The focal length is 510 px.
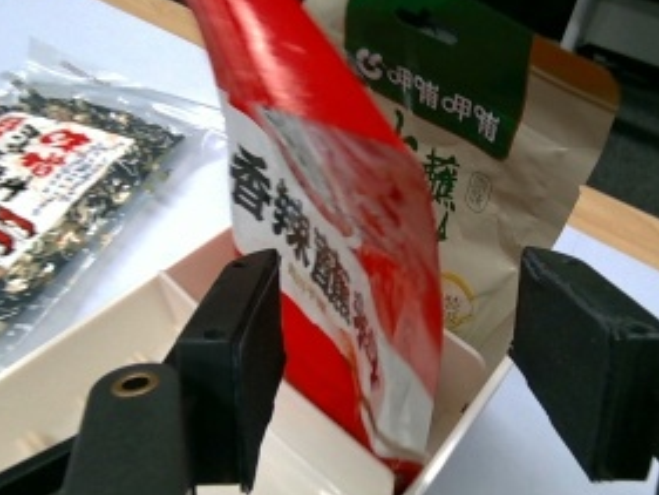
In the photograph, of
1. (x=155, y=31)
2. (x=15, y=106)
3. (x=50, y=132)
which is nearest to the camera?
(x=50, y=132)

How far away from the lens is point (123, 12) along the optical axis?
513 mm

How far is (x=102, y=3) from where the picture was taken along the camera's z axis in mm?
525

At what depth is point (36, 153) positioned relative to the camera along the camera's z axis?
1.100 ft

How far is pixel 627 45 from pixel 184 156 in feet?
4.98

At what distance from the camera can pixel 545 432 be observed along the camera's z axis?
9.38 inches

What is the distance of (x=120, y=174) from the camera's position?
0.33 m

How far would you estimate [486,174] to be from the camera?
0.18 m

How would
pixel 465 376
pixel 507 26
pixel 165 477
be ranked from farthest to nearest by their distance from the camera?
pixel 465 376
pixel 507 26
pixel 165 477

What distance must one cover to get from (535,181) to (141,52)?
406 mm

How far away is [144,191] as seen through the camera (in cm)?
32.2

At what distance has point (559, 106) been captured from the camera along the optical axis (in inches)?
5.39

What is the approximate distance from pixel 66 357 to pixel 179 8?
460mm

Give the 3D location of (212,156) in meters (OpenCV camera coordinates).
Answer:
(-0.082, -0.064, 0.363)

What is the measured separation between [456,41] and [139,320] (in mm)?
171

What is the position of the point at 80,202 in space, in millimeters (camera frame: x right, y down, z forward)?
(-148, -26, 311)

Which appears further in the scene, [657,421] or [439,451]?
[439,451]

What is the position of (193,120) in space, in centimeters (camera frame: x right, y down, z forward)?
(-9.8, -9.1, 37.4)

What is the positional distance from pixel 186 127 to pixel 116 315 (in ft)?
0.62

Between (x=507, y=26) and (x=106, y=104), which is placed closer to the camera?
(x=507, y=26)

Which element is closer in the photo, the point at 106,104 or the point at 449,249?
the point at 449,249

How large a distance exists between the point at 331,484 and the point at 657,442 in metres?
0.16

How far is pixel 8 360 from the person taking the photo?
24.6 cm
